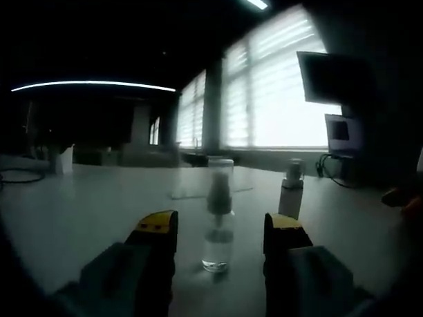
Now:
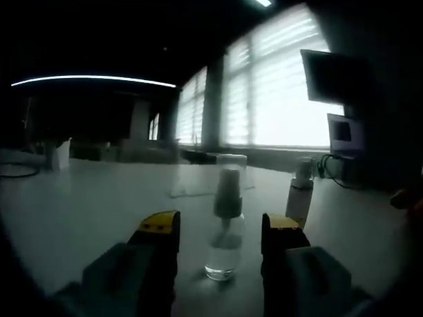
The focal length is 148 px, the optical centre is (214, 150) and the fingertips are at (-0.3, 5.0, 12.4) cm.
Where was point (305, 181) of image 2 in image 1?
[295, 182]
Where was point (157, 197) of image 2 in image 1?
[158, 199]
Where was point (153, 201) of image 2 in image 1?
[154, 203]
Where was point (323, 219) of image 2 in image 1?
[322, 218]
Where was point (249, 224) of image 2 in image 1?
[246, 223]
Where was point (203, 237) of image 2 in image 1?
[202, 235]
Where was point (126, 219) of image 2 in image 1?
[126, 220]
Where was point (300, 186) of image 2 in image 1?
[290, 186]
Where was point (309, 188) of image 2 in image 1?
[299, 188]
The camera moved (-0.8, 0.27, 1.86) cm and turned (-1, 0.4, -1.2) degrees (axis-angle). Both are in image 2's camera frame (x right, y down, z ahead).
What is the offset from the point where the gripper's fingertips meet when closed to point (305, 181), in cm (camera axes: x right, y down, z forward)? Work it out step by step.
Match in image 1: (295, 182)
Lens distortion: too large to triangulate
Estimated depth: about 16.5 cm
Right of the camera: about 12.0 cm
Down from the camera: about 4.2 cm
From the fingertips = (right, down, depth) - fingertips = (12.0, 4.2, 16.5) - (-0.3, 5.0, 12.4) = (12.3, -0.8, 4.1) cm
Would the fingertips close on that exact spot? no
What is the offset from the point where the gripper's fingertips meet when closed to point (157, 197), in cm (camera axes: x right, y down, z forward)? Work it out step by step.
Match in image 1: (158, 199)
Lens distortion: small
Without the rotation = (158, 199) rotated by (1, -0.4, 1.2) degrees = (156, 195)
Shift in y = 195 - 197 = -2 px, too small to triangulate
Estimated depth: about 33.8 cm
Right of the camera: about -14.3 cm
Down from the camera: about 11.8 cm
From the fingertips = (right, down, depth) - fingertips = (-14.3, 11.8, 33.8) - (-0.3, 5.0, 12.4) = (-14.0, 6.8, 21.4) cm
Would the fingertips close on that exact spot? no
